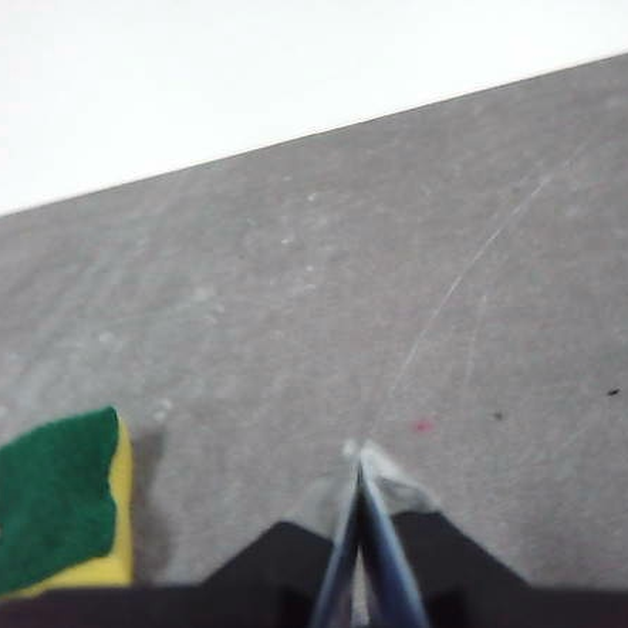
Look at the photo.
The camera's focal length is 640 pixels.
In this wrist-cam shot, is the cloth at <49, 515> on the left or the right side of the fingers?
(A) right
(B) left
(B) left
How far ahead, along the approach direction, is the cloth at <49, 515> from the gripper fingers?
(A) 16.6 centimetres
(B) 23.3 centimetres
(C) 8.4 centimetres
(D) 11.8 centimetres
(D) 11.8 centimetres
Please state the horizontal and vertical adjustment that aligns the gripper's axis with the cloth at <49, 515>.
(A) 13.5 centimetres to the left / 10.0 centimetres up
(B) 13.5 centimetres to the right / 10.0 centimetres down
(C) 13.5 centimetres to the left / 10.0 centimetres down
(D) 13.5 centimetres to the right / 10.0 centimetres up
(C) 13.5 centimetres to the left / 10.0 centimetres down
